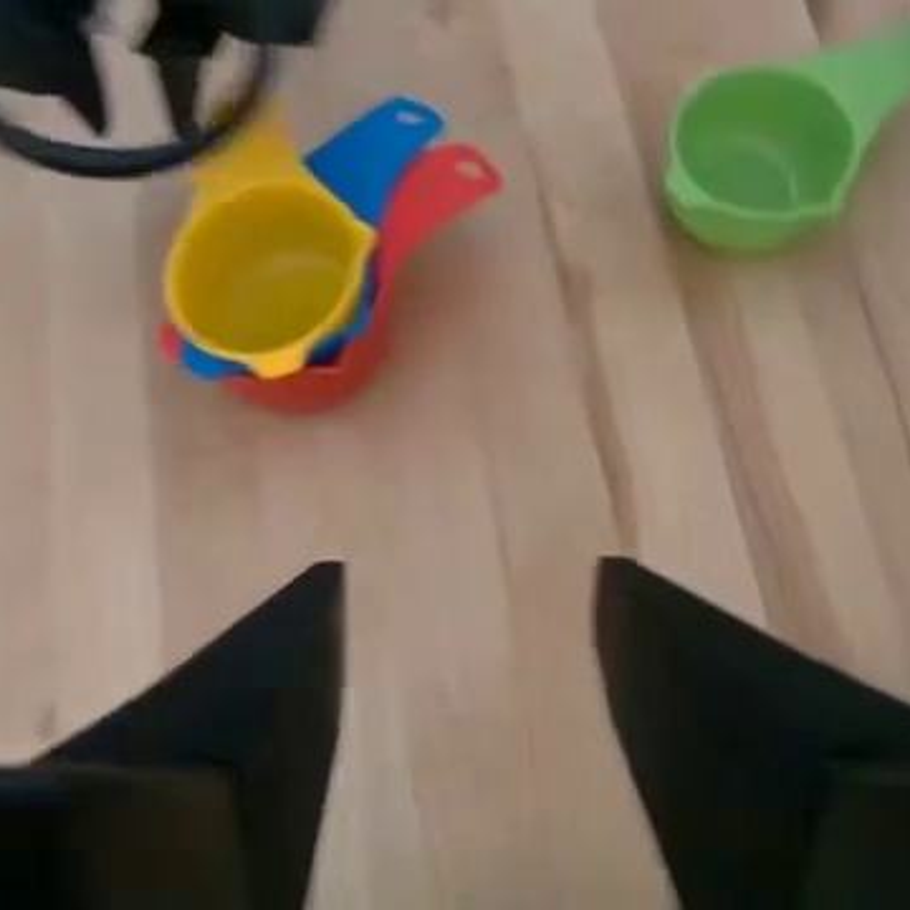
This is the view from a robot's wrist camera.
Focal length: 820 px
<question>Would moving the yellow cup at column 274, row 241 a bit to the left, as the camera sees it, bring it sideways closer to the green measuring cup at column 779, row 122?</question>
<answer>No.</answer>
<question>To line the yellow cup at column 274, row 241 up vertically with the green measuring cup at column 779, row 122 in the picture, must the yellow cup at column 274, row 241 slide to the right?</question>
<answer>Yes.</answer>
